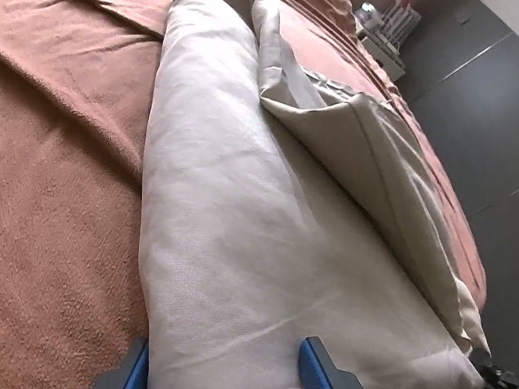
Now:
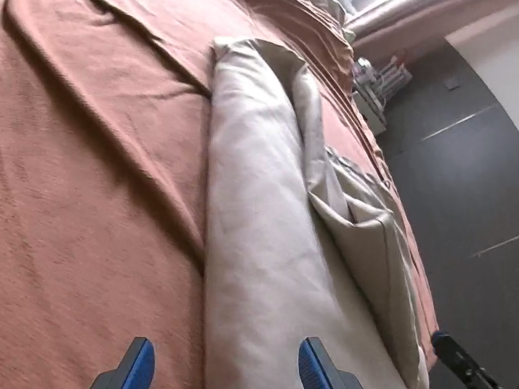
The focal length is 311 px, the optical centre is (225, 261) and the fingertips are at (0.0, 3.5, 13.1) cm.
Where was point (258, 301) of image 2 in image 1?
[174, 201]
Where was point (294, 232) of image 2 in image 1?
[231, 129]
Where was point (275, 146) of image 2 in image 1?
[216, 58]
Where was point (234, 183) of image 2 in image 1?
[164, 97]
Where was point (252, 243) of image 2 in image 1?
[173, 144]
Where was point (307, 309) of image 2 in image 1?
[258, 218]
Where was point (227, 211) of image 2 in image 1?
[156, 124]
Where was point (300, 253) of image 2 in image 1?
[239, 150]
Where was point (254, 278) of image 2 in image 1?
[170, 178]
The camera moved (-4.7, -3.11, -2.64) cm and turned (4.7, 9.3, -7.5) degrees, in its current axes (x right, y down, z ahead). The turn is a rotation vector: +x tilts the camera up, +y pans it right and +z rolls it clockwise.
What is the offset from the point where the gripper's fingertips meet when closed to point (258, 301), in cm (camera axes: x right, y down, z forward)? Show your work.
Same point in image 1: (174, 201)
Lens distortion: small
Corrected for the turn = (174, 201) rotated by (-4.7, -9.3, 7.5) degrees = (128, 216)
Disparity in x = 128 − 258 = -130 px
Pixels from centre = 128 − 225 = -97 px
Depth = (focal length × move right − pixels from centre × move ahead) ÷ disparity = (311 × (-4.7) − (-97) × (-2.64)) ÷ (-130) = (-1461.7 − 256.08) ÷ (-130) = -1717.78 ÷ (-130) = 13.2 cm
Right of the camera = (x − centre x) × depth ÷ focal length = (258 − 225) × 13.2 ÷ 311 = 1.4 cm
Down from the camera = (y − centre y) × depth ÷ focal length = (301 − 261) × 13.2 ÷ 311 = 1.7 cm
Offset = (right, down, depth) − fingertips = (1.4, 1.7, 13.2) − (0.0, 3.5, 13.1) = (1.4, -1.8, 0.1) cm
Is that point where the fingertips would close? maybe
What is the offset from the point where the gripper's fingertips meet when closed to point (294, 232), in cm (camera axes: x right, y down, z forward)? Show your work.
Same point in image 1: (231, 129)
Lens distortion: small
Corrected for the turn = (231, 129) rotated by (-4.7, -9.3, 7.5) degrees = (196, 156)
Disparity in x = 196 − 294 = -98 px
Pixels from centre = 196 − 225 = -29 px
Depth = (focal length × move right − pixels from centre × move ahead) ÷ disparity = (311 × (-4.7) − (-29) × (-2.64)) ÷ (-98) = (-1461.7 − 76.56) ÷ (-98) = -1538.26 ÷ (-98) = 15.7 cm
Right of the camera = (x − centre x) × depth ÷ focal length = (294 − 225) × 15.7 ÷ 311 = 3.5 cm
Down from the camera = (y − centre y) × depth ÷ focal length = (232 − 261) × 15.7 ÷ 311 = -1.5 cm
Offset = (right, down, depth) − fingertips = (3.5, -1.5, 15.7) − (0.0, 3.5, 13.1) = (3.5, -5.0, 2.6) cm
Is that point where the fingertips would close? no
